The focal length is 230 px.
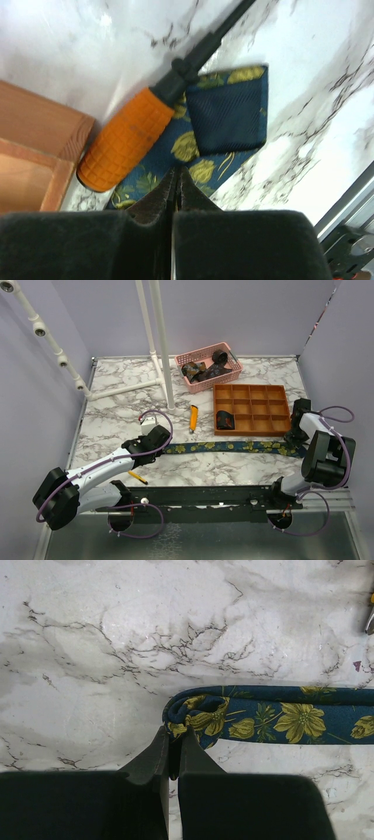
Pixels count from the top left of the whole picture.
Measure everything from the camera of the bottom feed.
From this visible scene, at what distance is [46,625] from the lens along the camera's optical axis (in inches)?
6.52

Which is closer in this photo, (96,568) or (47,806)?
(47,806)

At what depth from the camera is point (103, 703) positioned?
0.591 feet

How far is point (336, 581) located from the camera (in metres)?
0.180

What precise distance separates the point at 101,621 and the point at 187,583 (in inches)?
2.73

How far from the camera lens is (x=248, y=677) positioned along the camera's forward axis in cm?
18.7

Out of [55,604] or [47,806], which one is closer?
[47,806]

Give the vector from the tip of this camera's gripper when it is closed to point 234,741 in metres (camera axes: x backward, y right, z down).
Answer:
(-0.048, 0.046, 0.015)

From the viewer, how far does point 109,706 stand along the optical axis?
0.593 ft

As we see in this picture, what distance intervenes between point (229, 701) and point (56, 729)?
137 mm

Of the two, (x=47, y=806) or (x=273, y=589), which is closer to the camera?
(x=47, y=806)

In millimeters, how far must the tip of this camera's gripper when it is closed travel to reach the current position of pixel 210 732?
22

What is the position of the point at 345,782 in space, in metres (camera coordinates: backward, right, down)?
(-0.215, 0.148, 0.075)

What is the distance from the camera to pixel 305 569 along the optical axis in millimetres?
176

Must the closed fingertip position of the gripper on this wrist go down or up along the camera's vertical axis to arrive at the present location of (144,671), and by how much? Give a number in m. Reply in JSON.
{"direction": "up", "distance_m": 0.043}

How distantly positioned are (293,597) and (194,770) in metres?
0.167

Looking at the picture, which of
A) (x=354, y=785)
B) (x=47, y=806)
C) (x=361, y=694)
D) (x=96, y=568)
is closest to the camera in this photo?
(x=47, y=806)

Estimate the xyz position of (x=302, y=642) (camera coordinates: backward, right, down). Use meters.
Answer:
(-0.186, 0.094, -0.050)

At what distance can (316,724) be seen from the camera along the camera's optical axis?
178 mm

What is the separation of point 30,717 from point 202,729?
13.5cm

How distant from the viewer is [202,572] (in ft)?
0.556

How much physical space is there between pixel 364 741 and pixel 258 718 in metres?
0.103

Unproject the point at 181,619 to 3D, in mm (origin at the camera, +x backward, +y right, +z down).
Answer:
(-174, -5, -64)

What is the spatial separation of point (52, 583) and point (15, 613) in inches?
1.37

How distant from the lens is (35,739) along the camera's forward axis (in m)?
0.180

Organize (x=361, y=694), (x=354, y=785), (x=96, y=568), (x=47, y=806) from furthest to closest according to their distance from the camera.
(x=354, y=785)
(x=361, y=694)
(x=96, y=568)
(x=47, y=806)

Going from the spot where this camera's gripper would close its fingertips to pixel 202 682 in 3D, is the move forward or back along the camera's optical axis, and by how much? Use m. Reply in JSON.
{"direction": "forward", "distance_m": 0.035}
